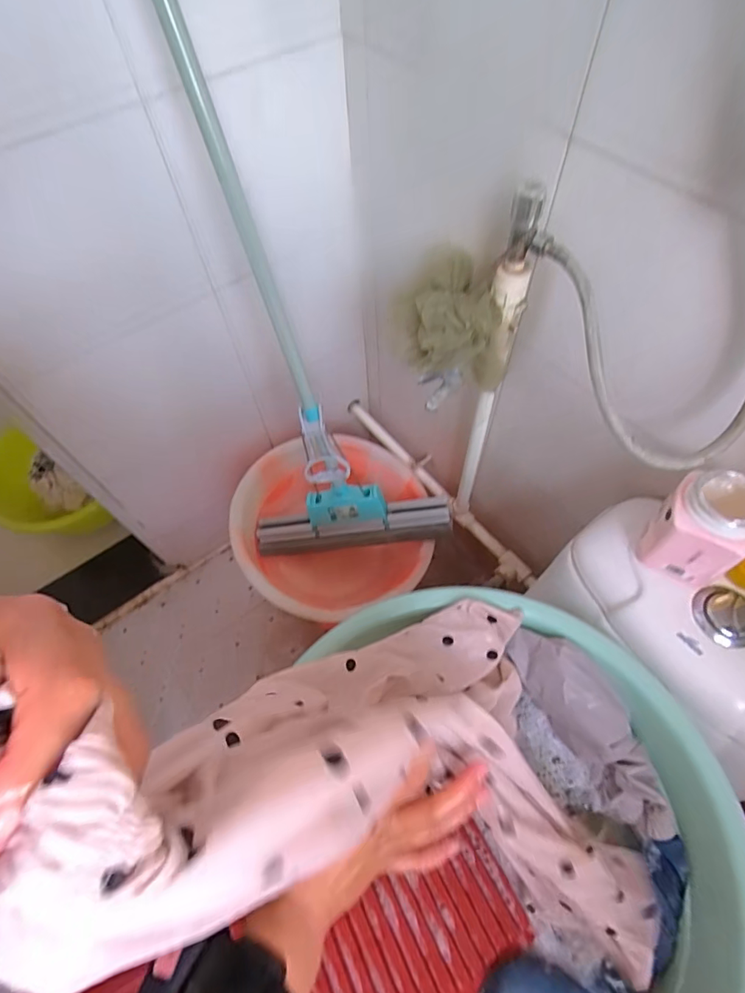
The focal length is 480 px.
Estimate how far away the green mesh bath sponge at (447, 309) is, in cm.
62.6
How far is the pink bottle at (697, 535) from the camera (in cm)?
50.8
